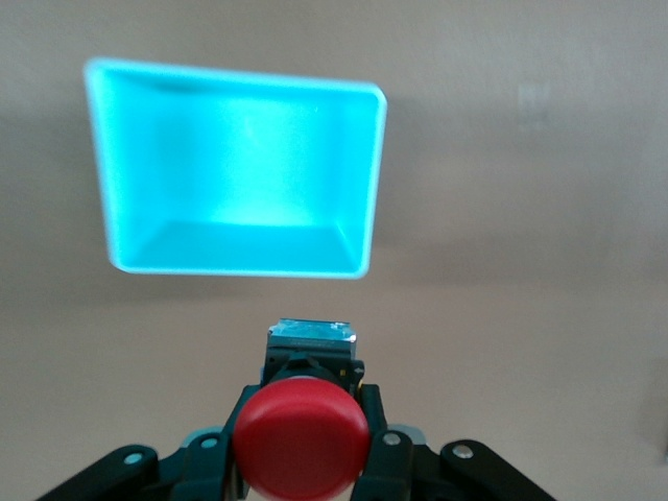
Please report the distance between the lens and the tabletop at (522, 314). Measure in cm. Roughly 35.5 cm.
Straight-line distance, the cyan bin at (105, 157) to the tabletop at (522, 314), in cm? Roughly 33.6 cm.
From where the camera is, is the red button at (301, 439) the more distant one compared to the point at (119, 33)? Nope.
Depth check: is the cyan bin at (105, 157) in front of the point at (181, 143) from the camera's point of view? Yep.
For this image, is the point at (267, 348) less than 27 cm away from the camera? Yep.
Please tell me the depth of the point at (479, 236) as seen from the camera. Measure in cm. Roughly 32.2 cm.
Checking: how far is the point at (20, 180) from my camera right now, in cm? Roughly 26.6 cm.
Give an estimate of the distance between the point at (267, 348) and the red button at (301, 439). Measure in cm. Roughly 5.0 cm.
